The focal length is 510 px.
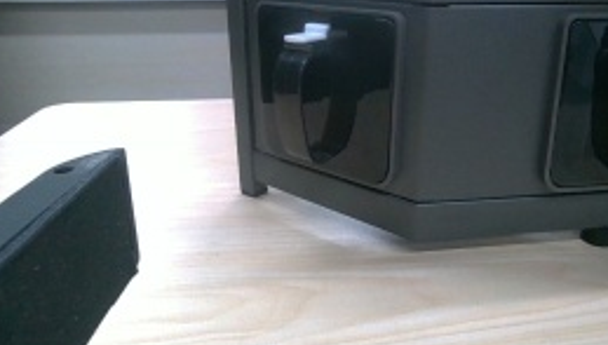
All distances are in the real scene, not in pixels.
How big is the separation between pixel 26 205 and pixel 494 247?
0.27 meters

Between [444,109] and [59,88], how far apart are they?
155.8 centimetres

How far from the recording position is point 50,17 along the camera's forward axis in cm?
148.0

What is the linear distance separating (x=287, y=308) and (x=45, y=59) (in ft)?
5.05

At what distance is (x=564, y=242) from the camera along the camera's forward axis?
29.7cm

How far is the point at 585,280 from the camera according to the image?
0.26 meters

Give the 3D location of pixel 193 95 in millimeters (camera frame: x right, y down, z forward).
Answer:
(-347, -248, 1623)

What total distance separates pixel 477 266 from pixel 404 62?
117 millimetres

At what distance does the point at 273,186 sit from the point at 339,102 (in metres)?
0.09

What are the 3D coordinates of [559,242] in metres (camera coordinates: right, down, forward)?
(0.151, 0.041, 0.297)

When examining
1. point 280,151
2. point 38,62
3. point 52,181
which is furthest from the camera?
point 38,62

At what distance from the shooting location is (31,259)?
68 millimetres

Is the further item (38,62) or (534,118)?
(38,62)

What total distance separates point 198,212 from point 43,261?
275mm

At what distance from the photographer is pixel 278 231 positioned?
12.47 inches

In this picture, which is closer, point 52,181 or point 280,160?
point 52,181

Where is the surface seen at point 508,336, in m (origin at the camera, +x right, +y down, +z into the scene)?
(0.088, 0.070, 0.220)

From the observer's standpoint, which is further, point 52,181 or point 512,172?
point 512,172

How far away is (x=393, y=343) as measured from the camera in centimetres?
21.7

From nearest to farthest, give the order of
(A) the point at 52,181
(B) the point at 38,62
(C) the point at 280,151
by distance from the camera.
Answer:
(A) the point at 52,181
(C) the point at 280,151
(B) the point at 38,62

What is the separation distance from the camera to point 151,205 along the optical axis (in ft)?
1.17

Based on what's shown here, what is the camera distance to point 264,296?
25.0 cm

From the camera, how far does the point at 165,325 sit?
23.1 centimetres
